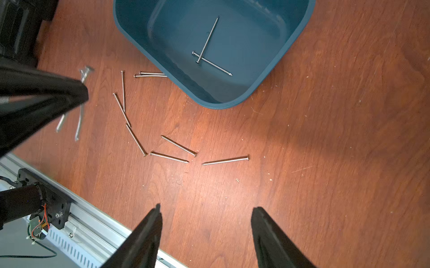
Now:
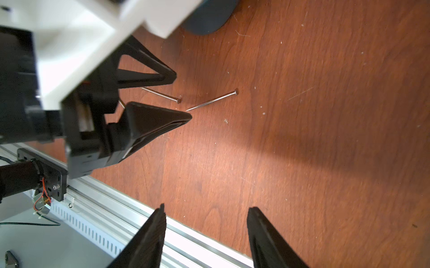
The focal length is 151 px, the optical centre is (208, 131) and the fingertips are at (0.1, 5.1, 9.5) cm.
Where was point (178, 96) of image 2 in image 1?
[195, 150]
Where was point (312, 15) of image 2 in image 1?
[314, 110]
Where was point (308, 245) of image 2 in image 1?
out of view
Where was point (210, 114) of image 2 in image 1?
[223, 171]
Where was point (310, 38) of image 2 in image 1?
[311, 127]
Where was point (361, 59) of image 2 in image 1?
[350, 152]
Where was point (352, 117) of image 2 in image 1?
[342, 196]
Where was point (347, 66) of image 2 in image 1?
[339, 155]
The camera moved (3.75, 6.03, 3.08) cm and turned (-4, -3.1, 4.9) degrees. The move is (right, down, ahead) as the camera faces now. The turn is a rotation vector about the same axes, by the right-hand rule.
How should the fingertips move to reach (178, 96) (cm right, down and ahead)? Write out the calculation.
In image 1: (195, 150)
Lens distortion: small, but non-square pixels can throw off triangulation
Estimated depth ≈ 21.7 cm
Right of the camera ≈ -4.3 cm
Down from the camera ≈ -4.7 cm
From the fingertips = (right, down, depth) − fingertips = (-4.3, -4.7, 21.7) − (0.1, 5.1, 9.5) = (-4.4, -9.8, 12.2) cm
Between the fingers? no
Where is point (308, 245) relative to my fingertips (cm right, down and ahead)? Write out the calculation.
In image 1: out of view, so can't triangulate
Estimated depth ≈ 17.5 cm
Right of the camera ≈ 11.6 cm
Down from the camera ≈ 12.4 cm
From the fingertips = (right, down, depth) − fingertips = (11.6, 12.4, 17.5) − (0.1, 5.1, 9.5) = (11.5, 7.3, 8.0) cm
Between the fingers? no
